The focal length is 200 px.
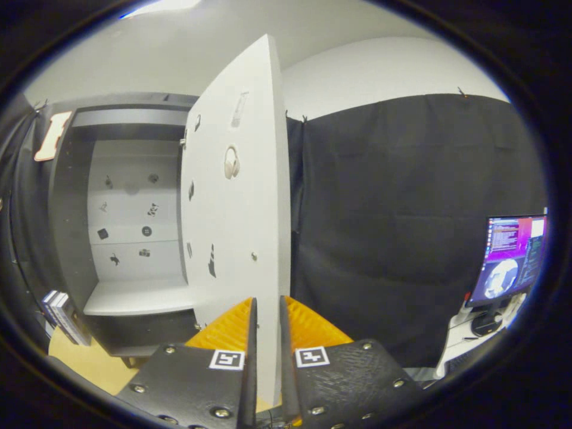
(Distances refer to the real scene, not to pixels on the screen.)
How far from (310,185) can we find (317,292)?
852 mm

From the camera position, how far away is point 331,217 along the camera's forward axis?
1205 mm

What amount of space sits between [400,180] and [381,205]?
196 millimetres

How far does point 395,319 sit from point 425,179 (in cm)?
86.4

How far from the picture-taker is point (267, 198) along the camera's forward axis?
6.36 inches

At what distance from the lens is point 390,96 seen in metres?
0.923

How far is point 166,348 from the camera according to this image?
5.4 centimetres

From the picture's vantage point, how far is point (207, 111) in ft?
0.974

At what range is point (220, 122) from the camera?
24.2 cm

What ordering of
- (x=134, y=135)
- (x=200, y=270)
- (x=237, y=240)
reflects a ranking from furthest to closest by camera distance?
(x=134, y=135), (x=200, y=270), (x=237, y=240)

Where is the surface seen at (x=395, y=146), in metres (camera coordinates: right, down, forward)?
(0.618, -0.438, 0.909)

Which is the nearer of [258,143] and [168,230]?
[258,143]

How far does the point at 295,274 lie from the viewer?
139.8cm

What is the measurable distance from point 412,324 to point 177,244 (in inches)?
50.26

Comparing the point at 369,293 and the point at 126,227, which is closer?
the point at 126,227

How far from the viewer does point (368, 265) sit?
99.6 centimetres

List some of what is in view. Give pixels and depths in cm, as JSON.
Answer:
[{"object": "cabinet", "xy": [133, 298], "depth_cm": 41.5}]

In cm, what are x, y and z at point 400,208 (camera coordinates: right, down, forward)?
(59.6, -4.3, 89.7)
